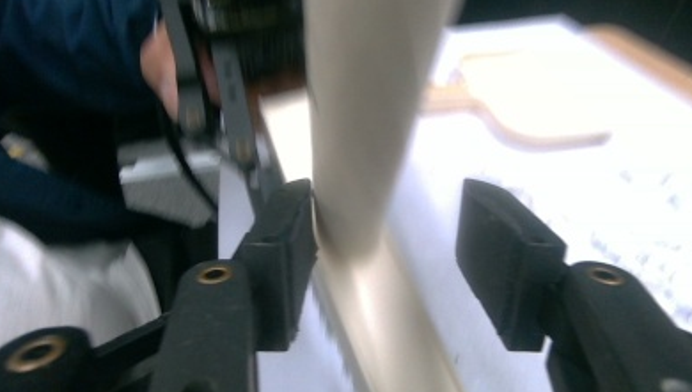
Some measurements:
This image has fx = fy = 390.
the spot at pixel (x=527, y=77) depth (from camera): 0.423 m
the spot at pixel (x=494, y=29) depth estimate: 0.513 m
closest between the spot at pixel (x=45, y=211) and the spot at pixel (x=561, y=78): the spot at pixel (x=45, y=211)
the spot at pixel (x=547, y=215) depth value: 0.282 m
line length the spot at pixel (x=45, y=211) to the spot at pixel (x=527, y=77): 0.463 m
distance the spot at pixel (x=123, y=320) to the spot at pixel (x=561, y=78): 0.472 m
